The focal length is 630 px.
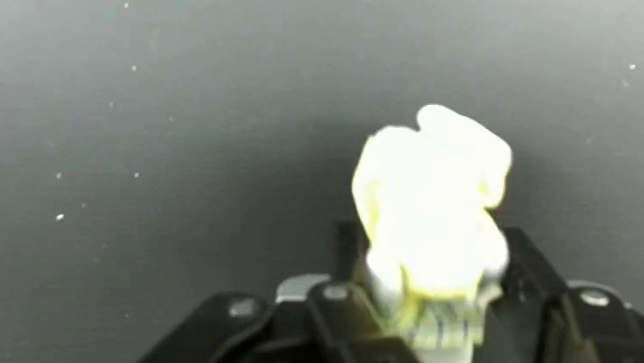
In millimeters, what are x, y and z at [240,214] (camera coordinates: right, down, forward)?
(-25, 10, 196)

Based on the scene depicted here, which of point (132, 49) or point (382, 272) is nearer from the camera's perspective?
point (382, 272)

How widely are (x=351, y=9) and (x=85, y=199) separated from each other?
0.10m

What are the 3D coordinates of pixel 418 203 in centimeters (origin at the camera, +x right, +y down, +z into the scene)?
(2.3, 0.5, 15.2)

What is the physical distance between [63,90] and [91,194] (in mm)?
32

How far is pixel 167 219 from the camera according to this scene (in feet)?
0.65

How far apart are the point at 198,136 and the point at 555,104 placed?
106 millimetres

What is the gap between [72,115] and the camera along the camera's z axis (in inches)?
7.52

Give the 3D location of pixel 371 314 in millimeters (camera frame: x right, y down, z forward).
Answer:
(9, 25, 120)

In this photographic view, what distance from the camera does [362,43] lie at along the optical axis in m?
0.18

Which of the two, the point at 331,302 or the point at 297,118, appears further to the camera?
the point at 297,118

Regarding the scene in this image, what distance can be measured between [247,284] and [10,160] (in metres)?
0.08

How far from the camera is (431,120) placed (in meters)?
0.17

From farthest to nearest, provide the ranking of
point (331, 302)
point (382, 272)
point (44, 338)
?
point (44, 338) → point (382, 272) → point (331, 302)

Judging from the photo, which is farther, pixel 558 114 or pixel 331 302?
pixel 558 114

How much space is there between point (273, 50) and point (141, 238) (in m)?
0.07

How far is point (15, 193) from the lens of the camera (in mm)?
197

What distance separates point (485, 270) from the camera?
15.7cm

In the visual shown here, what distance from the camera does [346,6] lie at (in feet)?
0.60

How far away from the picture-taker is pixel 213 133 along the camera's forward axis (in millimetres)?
191

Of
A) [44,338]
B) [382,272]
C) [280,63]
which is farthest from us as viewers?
[44,338]

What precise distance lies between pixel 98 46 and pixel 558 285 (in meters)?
0.14

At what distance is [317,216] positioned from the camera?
19.6 centimetres
